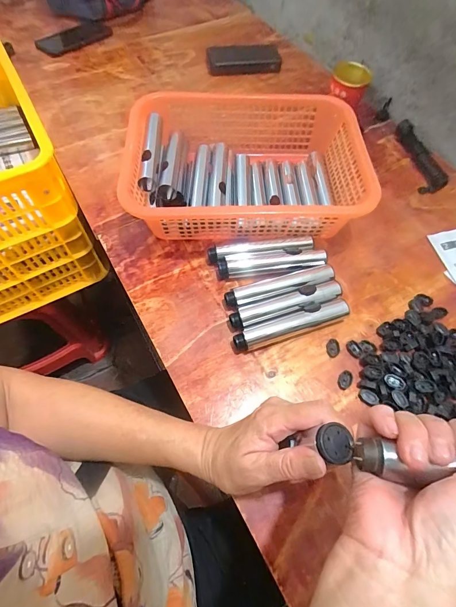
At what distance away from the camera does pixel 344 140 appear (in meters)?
0.50

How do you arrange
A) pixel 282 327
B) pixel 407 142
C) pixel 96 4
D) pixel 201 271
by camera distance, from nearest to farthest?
pixel 282 327 → pixel 201 271 → pixel 407 142 → pixel 96 4

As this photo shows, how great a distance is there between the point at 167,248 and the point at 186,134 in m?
0.21

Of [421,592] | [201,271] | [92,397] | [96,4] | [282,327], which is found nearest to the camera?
[421,592]

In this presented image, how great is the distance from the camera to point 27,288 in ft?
2.09

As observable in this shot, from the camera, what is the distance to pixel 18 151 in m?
0.65

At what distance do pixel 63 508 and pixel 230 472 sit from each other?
0.419 feet

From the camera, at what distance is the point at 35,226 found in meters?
0.54

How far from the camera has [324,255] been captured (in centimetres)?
45.1

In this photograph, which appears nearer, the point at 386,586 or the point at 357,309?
the point at 386,586

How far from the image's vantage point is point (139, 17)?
2.520 feet

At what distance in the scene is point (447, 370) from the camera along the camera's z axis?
1.254ft

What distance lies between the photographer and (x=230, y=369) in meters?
0.39

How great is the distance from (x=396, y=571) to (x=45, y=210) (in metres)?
0.60

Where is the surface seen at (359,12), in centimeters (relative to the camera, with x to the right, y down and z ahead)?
(24.8, -55.0, 60.9)

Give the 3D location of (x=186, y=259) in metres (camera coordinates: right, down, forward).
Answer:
(-0.060, -0.064, 0.467)

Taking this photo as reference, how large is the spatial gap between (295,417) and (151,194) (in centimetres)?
36.6

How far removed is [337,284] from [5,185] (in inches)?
18.94

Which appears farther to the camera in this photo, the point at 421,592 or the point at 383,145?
the point at 383,145

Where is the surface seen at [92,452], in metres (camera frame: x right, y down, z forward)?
(-0.127, 0.139, 0.300)

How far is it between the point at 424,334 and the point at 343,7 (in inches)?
25.51

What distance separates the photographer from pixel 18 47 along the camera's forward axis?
2.348 ft

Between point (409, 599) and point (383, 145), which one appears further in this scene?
point (383, 145)
